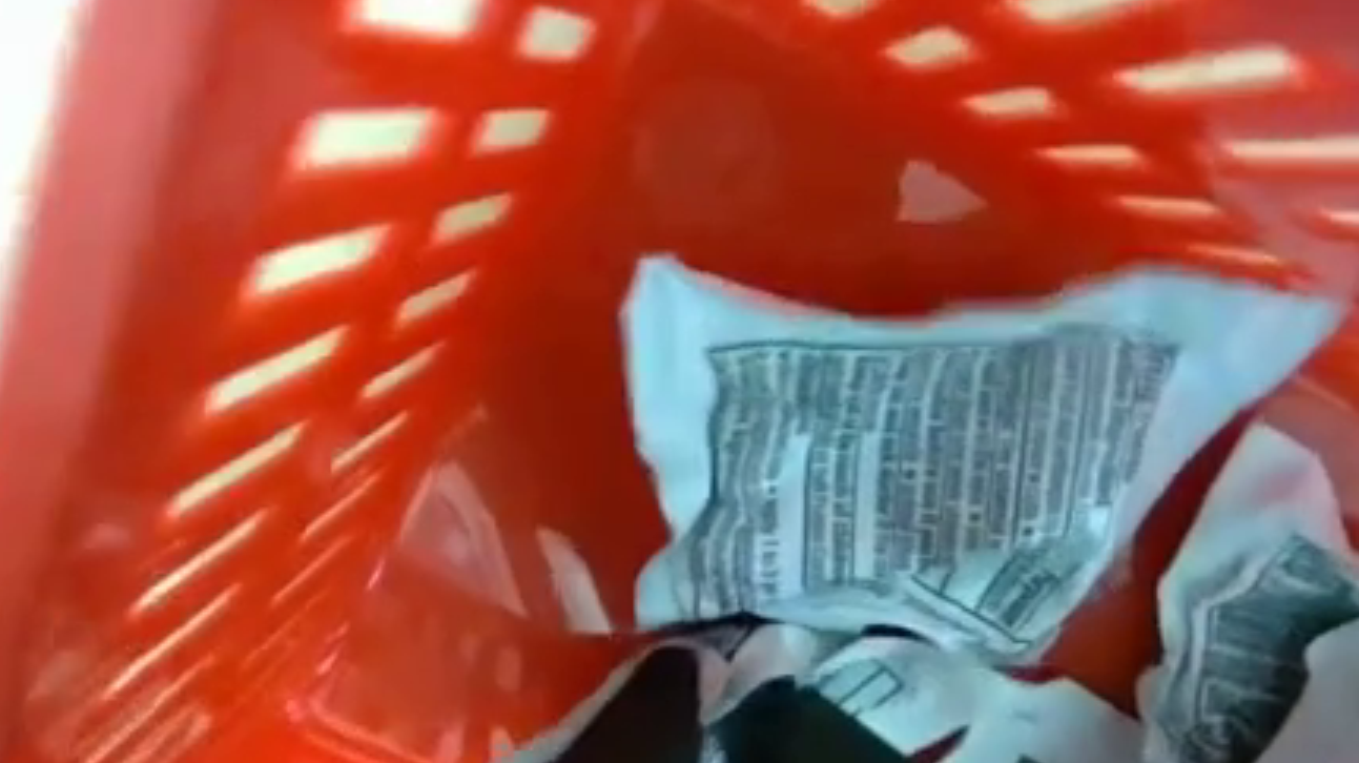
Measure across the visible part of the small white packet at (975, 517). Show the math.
Physical size ~ 3.4 cm
Edge pixels: (972, 644), (980, 309)
Size in pixels = sqrt((980 - 972)**2 + (644 - 309)**2) = 335 px
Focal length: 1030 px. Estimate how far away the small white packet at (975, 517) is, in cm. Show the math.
Depth = focal length * physical size / size in pixels = 1030 * 3.4 / 335 = 10.5 cm
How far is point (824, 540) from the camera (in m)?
0.100
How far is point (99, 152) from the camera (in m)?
0.093
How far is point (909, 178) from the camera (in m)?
0.093
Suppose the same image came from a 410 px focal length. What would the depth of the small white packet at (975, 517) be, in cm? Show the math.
Depth = focal length * physical size / size in pixels = 410 * 3.4 / 335 = 4.2 cm
